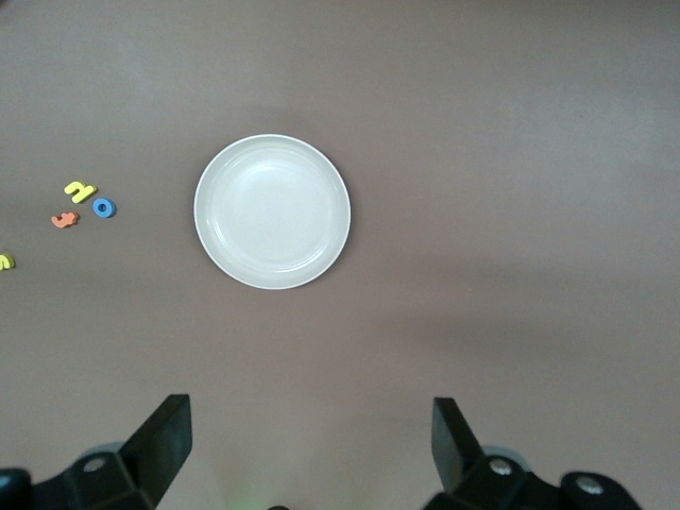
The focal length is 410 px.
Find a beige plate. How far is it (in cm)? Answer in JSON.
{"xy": [273, 211], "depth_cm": 54.4}
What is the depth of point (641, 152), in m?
0.535
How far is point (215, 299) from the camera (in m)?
0.576
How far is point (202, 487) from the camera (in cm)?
64.7
